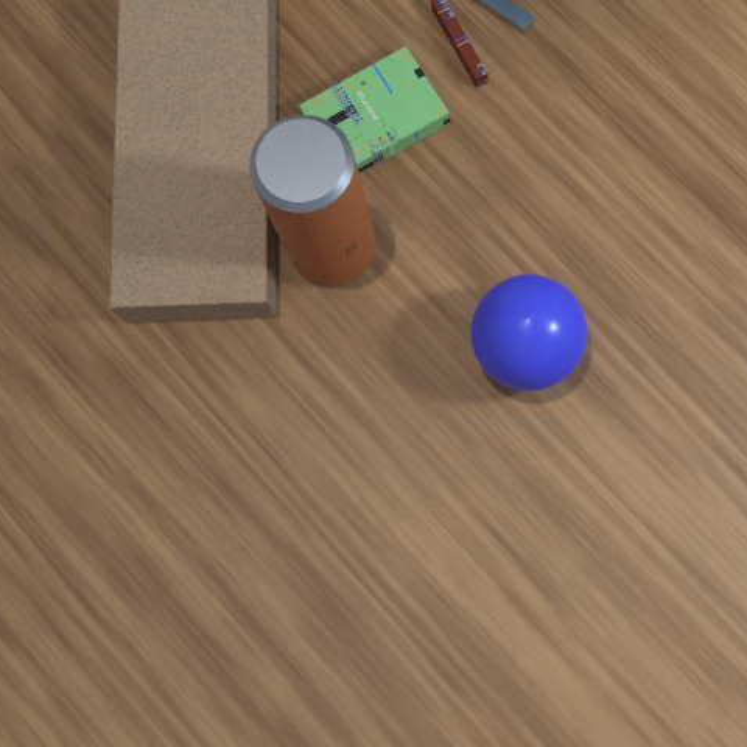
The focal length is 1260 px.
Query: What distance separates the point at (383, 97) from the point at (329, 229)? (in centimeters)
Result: 14
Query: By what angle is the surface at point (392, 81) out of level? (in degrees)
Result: 0
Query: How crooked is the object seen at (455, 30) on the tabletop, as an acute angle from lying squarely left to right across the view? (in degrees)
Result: 63
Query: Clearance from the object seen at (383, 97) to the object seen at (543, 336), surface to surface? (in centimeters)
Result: 11
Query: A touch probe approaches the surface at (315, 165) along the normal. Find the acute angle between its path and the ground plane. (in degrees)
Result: 90
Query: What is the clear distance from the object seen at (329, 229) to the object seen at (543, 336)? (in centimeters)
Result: 7
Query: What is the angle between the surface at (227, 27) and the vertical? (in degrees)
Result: 90
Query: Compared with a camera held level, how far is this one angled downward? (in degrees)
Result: 76
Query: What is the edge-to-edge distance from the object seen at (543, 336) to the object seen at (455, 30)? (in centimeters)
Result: 14
